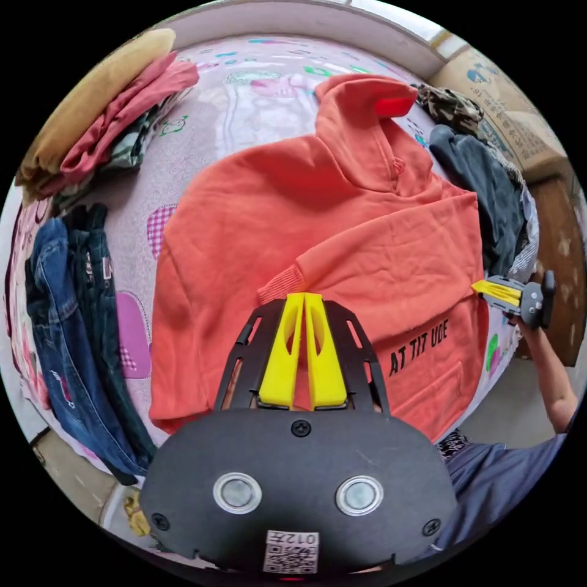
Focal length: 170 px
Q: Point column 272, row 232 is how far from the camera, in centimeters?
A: about 18.2 cm
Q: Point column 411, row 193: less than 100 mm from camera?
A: no
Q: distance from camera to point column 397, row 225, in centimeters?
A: about 19.8 cm
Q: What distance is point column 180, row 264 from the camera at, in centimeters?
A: about 14.0 cm
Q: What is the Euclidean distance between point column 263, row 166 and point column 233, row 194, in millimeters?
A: about 49 mm
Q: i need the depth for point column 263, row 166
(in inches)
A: about 6.4 in
